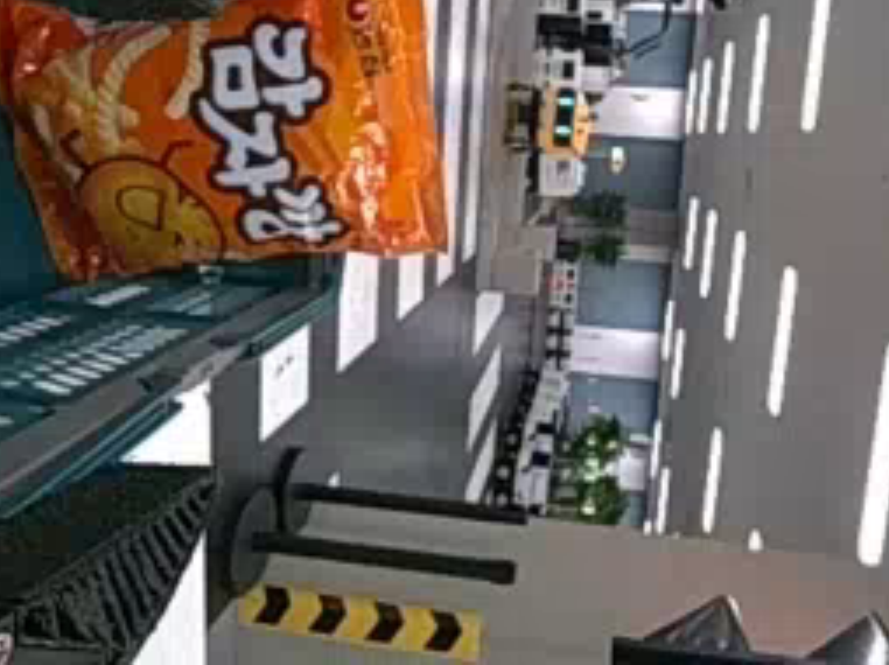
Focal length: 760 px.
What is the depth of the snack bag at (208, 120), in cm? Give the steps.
True span ≈ 21.9 cm
Endpoints: (14, 144), (428, 94)
Span in pixels = √((428 - 14)² + (144 - 94)²) = 417 px
Distance from the camera = focal length · true span / span in pixels = 760 · 21.9 / 417 = 39.9 cm
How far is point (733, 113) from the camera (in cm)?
951.3
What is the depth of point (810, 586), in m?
2.746
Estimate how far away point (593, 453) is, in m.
10.415
